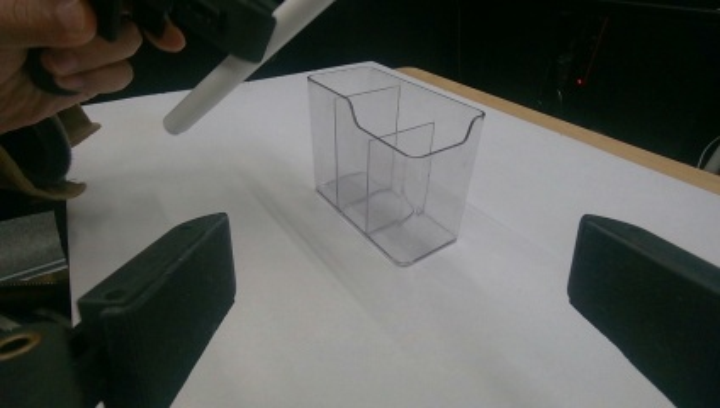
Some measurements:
**Question:** please estimate depth for pixel (124, 24)
[inches] Answer in JSON.
**Answer:** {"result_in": 7.4}

**Question:** At what distance from the camera does pixel (530, 17) appear (inches)? Answer in JSON.
**Answer:** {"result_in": 65.2}

**Question:** Judge whether pixel (225, 63) lies more than 20 in away from the camera. Answer in JSON.
**Answer:** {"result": false}

**Question:** Can you tell how far pixel (554, 169) is from the camera (inches)? Answer in JSON.
**Answer:** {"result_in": 15.3}

